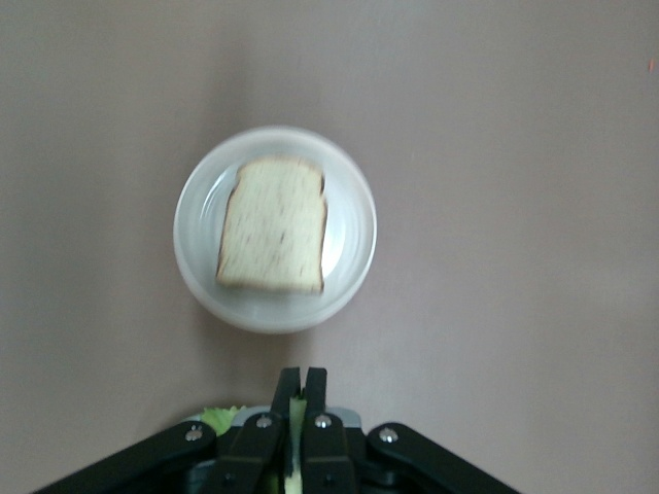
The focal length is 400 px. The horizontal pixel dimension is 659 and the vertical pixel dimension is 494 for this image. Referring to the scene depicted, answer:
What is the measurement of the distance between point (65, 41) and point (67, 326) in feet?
0.997

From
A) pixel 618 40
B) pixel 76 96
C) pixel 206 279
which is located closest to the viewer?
pixel 206 279

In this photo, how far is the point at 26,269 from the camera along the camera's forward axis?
0.405 metres

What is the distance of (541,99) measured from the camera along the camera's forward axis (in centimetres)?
44.8

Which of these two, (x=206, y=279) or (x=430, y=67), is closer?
(x=206, y=279)

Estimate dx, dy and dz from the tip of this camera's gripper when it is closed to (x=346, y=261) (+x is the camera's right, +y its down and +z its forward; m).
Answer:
(0.025, -0.046, 0.242)

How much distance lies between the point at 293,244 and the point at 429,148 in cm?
18.2

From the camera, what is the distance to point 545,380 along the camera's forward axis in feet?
1.389

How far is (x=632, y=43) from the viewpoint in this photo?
45.8 cm

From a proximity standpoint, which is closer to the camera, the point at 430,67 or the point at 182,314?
the point at 182,314

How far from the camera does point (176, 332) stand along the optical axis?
1.335 feet

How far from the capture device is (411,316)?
42.1 centimetres

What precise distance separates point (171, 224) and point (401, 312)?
258 millimetres

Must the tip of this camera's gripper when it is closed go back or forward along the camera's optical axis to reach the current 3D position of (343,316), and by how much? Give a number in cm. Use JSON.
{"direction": "forward", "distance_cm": 25.3}

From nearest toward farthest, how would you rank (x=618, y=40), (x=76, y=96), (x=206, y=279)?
(x=206, y=279)
(x=76, y=96)
(x=618, y=40)

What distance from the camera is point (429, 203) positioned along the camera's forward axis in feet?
1.416

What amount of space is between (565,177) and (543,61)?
0.137 m

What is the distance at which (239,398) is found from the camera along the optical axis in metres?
0.405

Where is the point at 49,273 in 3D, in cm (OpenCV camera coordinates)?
(-29.0, 2.5, 40.6)

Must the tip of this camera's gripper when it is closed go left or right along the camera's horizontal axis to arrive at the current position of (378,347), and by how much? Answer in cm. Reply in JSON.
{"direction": "right", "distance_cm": 5.9}

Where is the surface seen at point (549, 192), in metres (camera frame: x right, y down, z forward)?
(0.241, -0.062, 0.440)

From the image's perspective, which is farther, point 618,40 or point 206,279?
point 618,40

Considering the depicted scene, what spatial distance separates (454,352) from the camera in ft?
1.380

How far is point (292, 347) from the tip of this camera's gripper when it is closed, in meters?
0.253

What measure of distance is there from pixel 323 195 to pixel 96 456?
0.348 m

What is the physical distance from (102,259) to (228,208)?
0.142 metres

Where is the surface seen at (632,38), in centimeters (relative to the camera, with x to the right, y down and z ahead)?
(34.8, -24.4, 45.9)
